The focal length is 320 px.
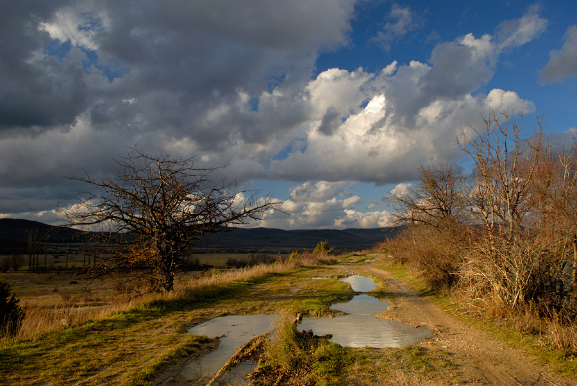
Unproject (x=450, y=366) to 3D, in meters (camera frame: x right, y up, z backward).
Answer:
(2.73, -2.92, -5.43)

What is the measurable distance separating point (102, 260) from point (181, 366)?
23.2 feet

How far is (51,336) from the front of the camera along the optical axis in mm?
6836

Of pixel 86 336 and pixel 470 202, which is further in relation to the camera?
pixel 470 202

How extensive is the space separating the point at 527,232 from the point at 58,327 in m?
11.9

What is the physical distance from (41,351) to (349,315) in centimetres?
767

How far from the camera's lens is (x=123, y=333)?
24.5 feet

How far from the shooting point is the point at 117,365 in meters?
5.41

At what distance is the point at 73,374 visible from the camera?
501cm

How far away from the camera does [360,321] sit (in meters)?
9.27

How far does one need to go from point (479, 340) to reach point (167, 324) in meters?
7.43

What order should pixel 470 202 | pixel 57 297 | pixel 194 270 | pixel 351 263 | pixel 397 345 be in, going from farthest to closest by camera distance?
1. pixel 194 270
2. pixel 351 263
3. pixel 57 297
4. pixel 470 202
5. pixel 397 345

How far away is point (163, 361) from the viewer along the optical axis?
5.61 m

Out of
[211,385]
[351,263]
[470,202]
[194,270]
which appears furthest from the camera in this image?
[194,270]

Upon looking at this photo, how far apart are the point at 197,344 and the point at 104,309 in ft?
15.7

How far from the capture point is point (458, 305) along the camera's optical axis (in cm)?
1020

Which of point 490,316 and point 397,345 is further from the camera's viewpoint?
point 490,316

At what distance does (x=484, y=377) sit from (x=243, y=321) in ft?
19.9

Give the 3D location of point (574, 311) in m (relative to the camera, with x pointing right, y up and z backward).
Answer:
(6.79, -2.81, -7.65)

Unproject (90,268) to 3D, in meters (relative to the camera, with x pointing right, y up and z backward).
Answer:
(-6.25, -2.40, -10.18)

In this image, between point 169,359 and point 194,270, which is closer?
point 169,359

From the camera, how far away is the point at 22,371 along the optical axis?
5.04 metres

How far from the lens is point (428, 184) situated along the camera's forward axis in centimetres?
2047
